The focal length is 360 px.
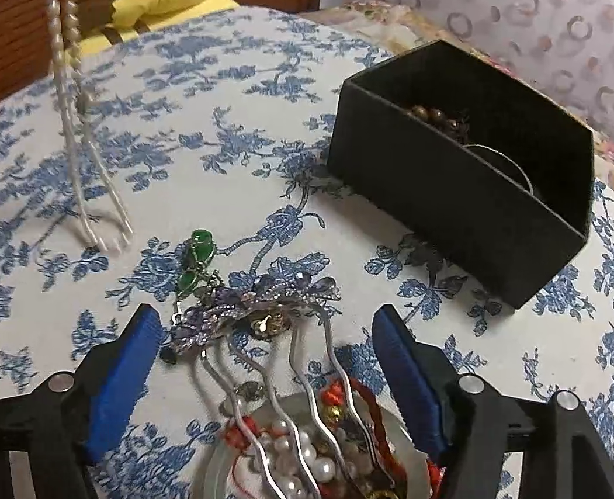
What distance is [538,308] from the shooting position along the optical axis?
0.161 meters

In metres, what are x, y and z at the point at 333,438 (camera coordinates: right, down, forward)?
(0.010, 0.059, 0.102)

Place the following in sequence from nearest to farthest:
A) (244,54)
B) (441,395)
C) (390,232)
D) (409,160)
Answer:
(441,395), (409,160), (390,232), (244,54)

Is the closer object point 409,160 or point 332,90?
point 409,160

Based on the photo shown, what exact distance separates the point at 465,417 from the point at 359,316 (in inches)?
3.20

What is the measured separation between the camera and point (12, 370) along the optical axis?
0.347 ft

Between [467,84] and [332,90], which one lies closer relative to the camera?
[467,84]

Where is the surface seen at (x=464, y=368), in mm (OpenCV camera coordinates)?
(68, 52, 139)

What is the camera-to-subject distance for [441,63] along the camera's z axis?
21.9cm

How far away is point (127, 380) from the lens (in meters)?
0.079

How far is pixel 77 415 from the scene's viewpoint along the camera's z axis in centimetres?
6.1

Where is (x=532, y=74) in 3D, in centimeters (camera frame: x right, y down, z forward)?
(127.3, -90.7, 151.9)

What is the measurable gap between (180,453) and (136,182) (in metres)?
0.137

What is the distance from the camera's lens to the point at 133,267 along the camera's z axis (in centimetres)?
14.6

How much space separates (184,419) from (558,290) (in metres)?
0.199

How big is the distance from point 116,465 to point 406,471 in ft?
0.327

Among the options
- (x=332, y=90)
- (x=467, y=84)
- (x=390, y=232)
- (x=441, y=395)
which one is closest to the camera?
(x=441, y=395)

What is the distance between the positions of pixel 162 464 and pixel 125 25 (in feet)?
1.985

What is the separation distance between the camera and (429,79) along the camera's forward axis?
0.746 ft

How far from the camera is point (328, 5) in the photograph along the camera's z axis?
1.927 m

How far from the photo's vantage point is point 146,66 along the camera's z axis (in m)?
0.251

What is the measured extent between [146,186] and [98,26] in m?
0.465

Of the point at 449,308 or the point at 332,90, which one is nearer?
the point at 449,308
